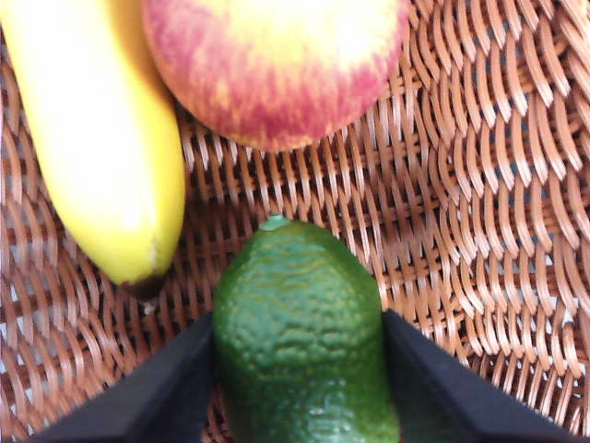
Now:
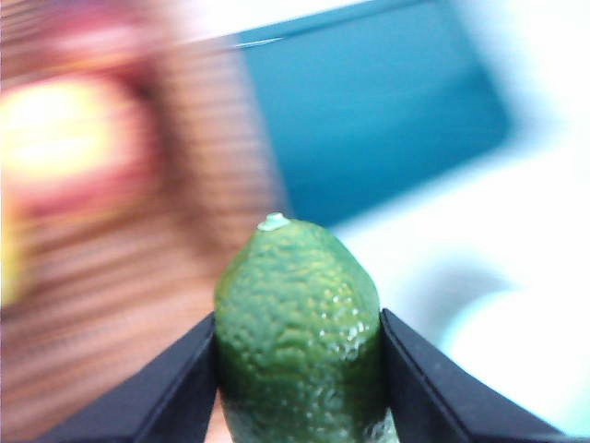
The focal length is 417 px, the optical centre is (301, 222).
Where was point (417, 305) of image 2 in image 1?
out of view
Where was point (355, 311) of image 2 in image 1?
moved
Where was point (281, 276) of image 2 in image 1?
moved
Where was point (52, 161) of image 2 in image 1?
[275, 31]
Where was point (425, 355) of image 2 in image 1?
on the gripper
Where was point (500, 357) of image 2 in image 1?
out of view
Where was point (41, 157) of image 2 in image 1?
[255, 20]
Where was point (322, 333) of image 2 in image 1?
moved
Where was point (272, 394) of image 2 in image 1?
moved
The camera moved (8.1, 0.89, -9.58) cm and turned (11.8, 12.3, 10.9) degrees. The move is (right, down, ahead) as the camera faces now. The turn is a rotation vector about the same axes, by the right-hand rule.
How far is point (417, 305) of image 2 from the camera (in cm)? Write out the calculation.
Same point in image 1: out of view, so can't triangulate
Depth by eye ≈ 29.7 cm
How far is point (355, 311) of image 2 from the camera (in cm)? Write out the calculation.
Same point in image 1: it moved, so can't triangulate
Depth by eye ≈ 10.0 cm
